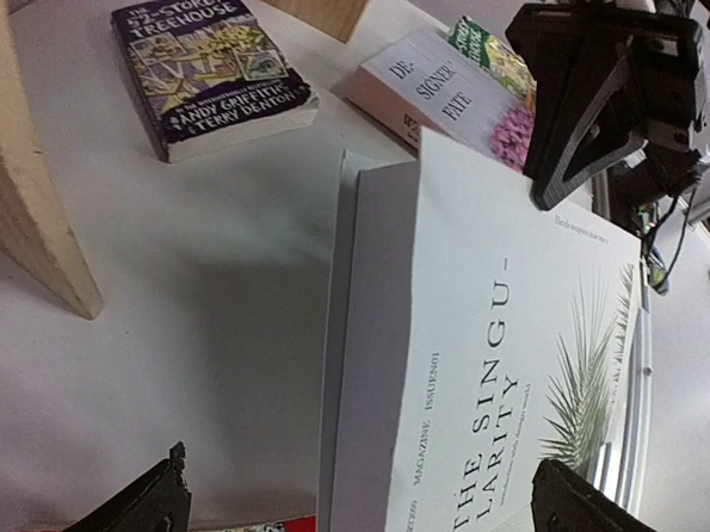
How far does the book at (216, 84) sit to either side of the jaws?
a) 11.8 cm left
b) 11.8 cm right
a
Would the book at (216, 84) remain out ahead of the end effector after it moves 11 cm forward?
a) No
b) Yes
b
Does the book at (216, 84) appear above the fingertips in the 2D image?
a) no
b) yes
b
